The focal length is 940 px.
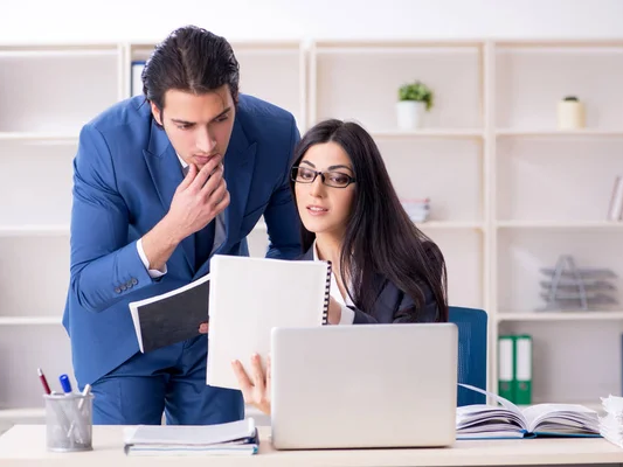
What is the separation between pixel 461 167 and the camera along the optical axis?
4.53 m

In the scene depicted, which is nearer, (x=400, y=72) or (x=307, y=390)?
(x=307, y=390)

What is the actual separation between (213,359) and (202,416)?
1.94 ft

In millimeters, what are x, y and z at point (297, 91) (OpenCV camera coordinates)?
(-67, -682, 4513)

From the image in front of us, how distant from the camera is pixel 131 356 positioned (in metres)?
2.12

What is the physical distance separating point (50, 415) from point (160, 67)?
30.5 inches

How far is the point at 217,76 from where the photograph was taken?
6.35 feet

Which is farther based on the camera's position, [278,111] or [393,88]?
[393,88]

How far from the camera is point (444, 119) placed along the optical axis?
454 cm

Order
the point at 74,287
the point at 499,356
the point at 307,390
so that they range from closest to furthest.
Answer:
the point at 307,390 → the point at 74,287 → the point at 499,356

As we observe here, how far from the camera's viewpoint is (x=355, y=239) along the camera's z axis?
217cm

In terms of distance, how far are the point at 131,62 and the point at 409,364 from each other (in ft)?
10.1

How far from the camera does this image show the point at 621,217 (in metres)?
4.39

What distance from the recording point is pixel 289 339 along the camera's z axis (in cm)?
150

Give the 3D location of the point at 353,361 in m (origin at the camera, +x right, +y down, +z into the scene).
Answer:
(0.07, 0.20, 1.50)

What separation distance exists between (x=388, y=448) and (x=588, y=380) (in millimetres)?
3277

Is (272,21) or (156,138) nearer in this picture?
(156,138)

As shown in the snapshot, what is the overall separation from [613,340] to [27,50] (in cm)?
313

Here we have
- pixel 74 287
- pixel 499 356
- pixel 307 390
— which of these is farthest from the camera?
pixel 499 356

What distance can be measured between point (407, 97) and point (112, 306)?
2.48m

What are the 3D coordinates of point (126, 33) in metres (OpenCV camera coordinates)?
(-0.87, -0.95, 4.46)

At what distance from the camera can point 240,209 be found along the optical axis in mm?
2217

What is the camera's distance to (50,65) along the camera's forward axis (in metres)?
4.50
